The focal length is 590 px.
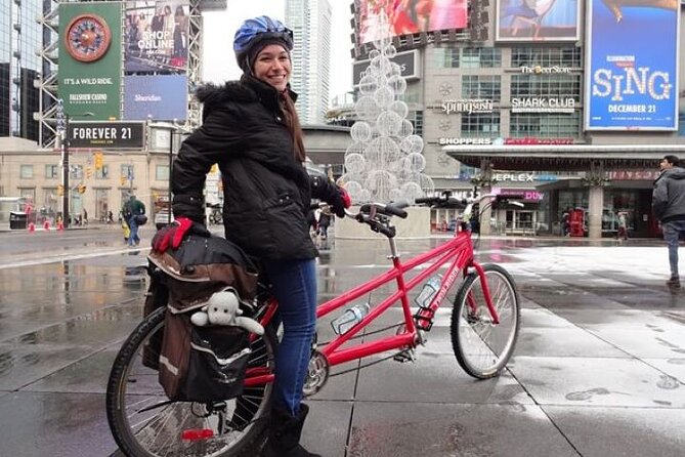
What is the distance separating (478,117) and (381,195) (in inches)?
1855

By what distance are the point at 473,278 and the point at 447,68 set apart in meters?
70.1

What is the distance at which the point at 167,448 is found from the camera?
9.70 ft

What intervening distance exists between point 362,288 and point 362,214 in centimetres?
43

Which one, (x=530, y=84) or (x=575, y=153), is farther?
(x=530, y=84)

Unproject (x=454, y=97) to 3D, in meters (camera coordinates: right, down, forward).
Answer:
(13.21, -15.45, 70.38)

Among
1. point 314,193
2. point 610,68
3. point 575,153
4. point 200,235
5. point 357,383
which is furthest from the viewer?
point 610,68

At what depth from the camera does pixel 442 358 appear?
492 centimetres

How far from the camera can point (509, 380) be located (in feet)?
14.1

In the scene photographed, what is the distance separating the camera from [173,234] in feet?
8.71

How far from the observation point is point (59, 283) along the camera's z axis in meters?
9.61

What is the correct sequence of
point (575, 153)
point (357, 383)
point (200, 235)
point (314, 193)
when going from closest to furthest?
point (200, 235)
point (314, 193)
point (357, 383)
point (575, 153)

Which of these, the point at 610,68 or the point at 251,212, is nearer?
the point at 251,212

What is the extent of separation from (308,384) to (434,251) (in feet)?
4.20

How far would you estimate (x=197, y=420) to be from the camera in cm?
303

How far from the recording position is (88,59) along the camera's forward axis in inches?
3027

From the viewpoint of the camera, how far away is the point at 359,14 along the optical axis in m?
76.6

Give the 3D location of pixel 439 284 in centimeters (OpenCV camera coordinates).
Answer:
(65, 37, 397)

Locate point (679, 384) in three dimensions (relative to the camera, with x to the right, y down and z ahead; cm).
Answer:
(239, 111, 422)

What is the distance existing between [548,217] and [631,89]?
28903mm

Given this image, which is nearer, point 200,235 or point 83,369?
point 200,235

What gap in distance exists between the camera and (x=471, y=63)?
70562mm

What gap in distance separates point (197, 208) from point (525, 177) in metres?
67.8
